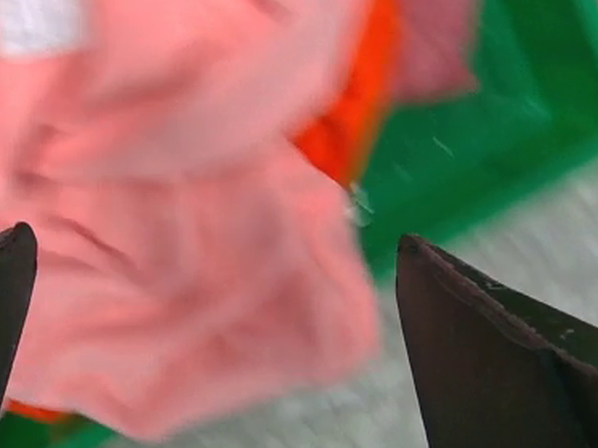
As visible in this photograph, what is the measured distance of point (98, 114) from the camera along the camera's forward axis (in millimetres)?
215

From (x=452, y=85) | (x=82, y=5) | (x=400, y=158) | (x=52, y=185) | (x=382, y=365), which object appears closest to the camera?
(x=82, y=5)

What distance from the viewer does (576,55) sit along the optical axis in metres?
0.31

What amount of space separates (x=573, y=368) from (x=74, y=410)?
0.767 ft

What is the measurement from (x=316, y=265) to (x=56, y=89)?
12.4cm

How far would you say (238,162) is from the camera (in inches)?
9.51

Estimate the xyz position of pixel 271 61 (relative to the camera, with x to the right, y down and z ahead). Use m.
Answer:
(-0.009, -0.054, 0.208)

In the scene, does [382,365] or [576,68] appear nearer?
[576,68]

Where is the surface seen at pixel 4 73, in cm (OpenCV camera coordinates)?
(-10.1, -5.1, 20.3)

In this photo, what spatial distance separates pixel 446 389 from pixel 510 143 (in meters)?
0.27

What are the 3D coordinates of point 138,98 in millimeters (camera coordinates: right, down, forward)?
(-55, -43, 210)

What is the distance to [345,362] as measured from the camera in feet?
0.88

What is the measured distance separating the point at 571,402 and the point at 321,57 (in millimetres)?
163

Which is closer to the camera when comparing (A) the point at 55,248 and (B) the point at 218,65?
(B) the point at 218,65

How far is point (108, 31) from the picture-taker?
0.639ft

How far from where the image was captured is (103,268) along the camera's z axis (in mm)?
249

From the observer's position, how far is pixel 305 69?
21.7cm

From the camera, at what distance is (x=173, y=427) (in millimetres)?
261

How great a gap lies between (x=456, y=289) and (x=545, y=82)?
269mm

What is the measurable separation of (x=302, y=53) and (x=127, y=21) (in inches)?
2.35

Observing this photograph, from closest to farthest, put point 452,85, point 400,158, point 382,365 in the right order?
point 452,85
point 400,158
point 382,365

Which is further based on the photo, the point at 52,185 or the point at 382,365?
the point at 382,365

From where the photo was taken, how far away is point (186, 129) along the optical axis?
0.22m
